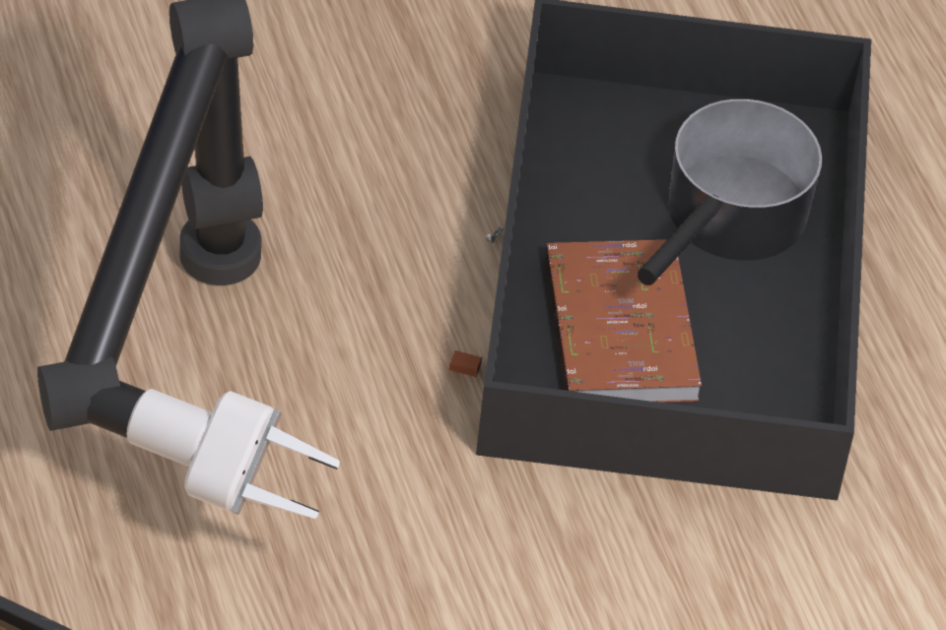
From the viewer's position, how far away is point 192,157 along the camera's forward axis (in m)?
4.180

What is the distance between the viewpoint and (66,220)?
4.102 meters

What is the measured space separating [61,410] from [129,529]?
16.4cm

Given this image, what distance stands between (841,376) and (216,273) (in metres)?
0.711

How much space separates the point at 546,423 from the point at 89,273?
57.1cm

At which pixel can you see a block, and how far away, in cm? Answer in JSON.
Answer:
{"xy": [465, 363], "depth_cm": 399.0}

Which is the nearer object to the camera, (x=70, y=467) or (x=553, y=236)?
(x=70, y=467)

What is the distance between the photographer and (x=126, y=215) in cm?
380.9

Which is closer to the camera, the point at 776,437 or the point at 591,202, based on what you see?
the point at 776,437

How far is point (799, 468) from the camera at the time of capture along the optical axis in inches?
152.85

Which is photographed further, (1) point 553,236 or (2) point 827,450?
(1) point 553,236

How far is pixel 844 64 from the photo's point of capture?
13.913 feet

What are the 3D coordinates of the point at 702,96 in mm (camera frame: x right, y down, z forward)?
(276, -263, 4298)

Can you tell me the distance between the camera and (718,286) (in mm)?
4104

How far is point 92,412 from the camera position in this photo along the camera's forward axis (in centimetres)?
375.6

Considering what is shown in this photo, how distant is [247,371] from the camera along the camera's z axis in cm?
397.8

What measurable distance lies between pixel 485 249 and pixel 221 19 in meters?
0.460

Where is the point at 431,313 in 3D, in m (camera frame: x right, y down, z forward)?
(-0.047, -0.002, 4.051)
